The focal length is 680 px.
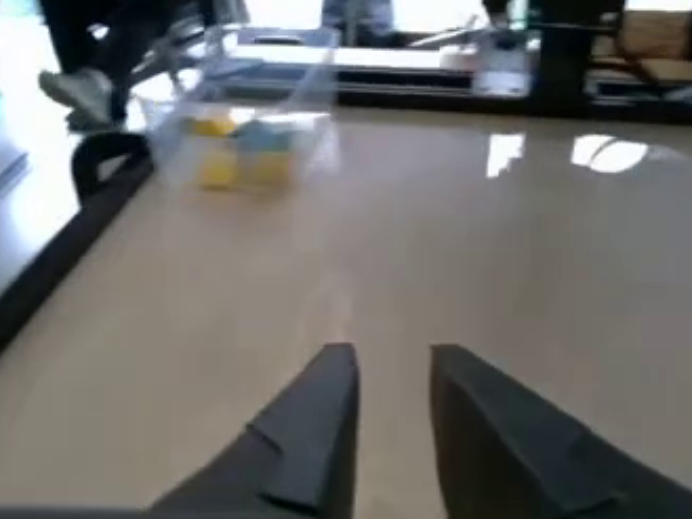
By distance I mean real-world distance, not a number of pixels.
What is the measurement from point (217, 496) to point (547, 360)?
376 millimetres

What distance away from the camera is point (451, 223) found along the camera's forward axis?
20.82 inches

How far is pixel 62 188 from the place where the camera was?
2.103ft

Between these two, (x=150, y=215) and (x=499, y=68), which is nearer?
(x=150, y=215)

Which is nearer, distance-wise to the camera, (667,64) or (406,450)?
(406,450)

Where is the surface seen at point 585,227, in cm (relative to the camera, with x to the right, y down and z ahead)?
(17.9, -2.4, 52.1)

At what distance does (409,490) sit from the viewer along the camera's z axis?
1.111ft

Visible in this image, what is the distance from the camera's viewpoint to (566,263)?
1.599ft

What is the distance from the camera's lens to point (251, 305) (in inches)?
17.84

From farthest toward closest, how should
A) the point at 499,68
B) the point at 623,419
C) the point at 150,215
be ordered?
the point at 499,68 > the point at 150,215 > the point at 623,419

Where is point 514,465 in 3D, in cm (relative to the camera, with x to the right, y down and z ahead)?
(1.7, 2.1, 6.9)

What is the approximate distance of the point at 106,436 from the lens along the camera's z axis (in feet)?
1.203

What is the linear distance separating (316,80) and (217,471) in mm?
584

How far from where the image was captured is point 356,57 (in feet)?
2.569

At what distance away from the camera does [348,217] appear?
1.760ft

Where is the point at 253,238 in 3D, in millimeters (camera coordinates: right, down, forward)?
(-71, -16, 517)

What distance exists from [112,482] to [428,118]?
464 millimetres

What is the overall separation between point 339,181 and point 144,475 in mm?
312

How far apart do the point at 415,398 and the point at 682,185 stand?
1.072 feet

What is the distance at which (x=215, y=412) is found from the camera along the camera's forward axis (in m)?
0.380

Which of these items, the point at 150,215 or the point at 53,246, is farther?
the point at 150,215

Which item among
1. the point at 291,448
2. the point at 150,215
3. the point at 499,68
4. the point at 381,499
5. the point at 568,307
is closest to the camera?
the point at 291,448

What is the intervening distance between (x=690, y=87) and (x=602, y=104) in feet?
0.265
